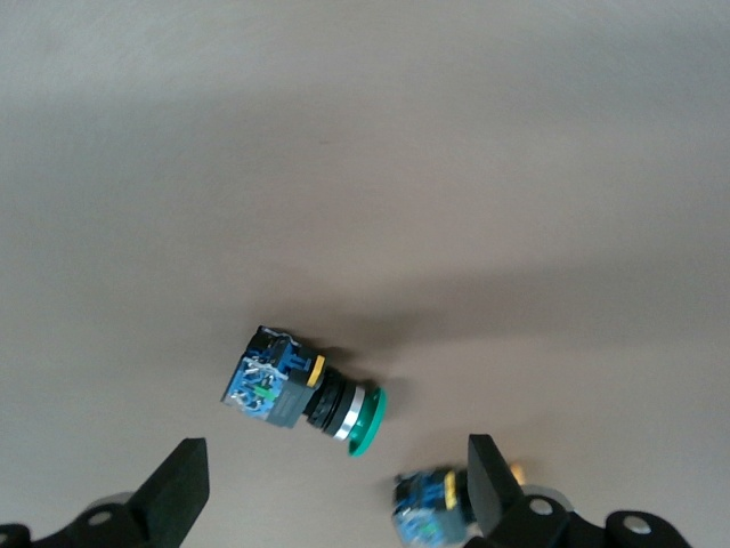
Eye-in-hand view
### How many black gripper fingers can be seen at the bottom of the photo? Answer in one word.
Two

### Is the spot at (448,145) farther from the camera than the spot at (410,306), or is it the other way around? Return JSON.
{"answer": "spot at (410,306)"}

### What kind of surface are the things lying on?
They are lying on a plain, smooth, greyish-beige surface.

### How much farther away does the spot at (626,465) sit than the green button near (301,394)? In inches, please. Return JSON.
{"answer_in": 1.9}

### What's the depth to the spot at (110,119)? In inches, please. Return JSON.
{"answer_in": 7.3}

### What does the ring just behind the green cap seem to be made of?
The ring looks like shiny silver metal, or plastic finished to look like it.

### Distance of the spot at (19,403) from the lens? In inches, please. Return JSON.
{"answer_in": 10.5}

